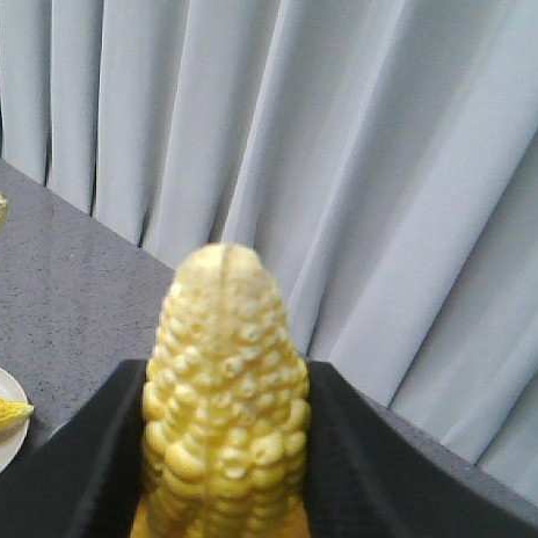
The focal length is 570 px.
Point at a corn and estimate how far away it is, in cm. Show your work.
Location: (226, 412)
Endpoints: (143, 400), (305, 400)
Size in the image = 305 − 143 = 162 px
Actual size ≈ 3.0 cm
Depth = focal length × actual size / size in the image = 570 × 3.0 / 162 = 10.6 cm
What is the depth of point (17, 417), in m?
0.620
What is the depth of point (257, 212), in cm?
78.2
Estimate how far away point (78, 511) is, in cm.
7.0
